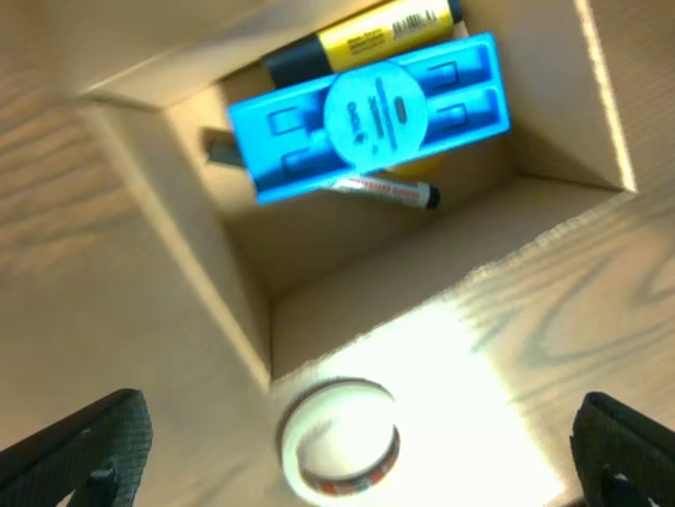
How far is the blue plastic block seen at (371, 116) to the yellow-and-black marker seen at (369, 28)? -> ~5.5cm
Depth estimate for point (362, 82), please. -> ~22.4cm
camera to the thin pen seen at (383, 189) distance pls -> ~26.9cm
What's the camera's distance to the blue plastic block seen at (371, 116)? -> ~22.7cm
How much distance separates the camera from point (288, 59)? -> ~24.1cm
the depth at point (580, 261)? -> ~32.5cm
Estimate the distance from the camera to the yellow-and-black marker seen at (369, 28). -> ~24.4cm
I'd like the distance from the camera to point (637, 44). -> ~29.0cm
